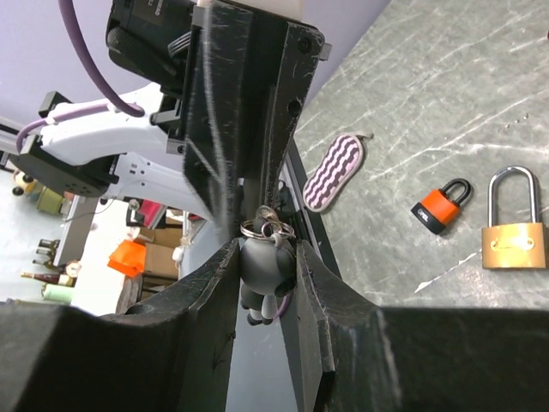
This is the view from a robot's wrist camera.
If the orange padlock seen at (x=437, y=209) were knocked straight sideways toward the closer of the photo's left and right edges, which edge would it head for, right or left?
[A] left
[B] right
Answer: [B] right
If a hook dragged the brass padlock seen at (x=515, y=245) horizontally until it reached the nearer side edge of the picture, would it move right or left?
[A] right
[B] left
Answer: [A] right
